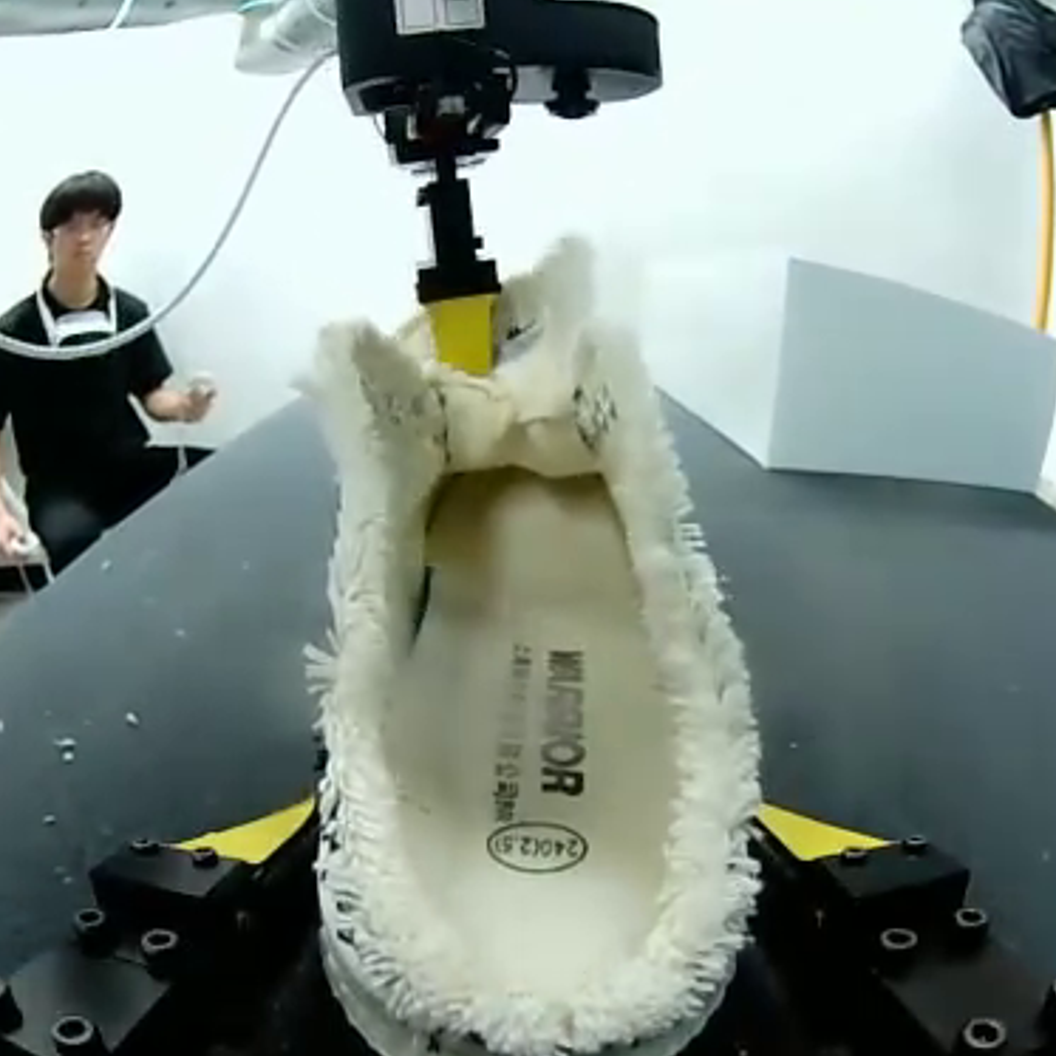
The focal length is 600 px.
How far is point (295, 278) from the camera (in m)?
1.305
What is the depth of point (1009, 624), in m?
0.201
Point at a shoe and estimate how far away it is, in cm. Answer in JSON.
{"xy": [604, 896], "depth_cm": 9.0}
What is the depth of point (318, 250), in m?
1.268
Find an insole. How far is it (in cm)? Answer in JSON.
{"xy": [528, 723], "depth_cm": 12.0}
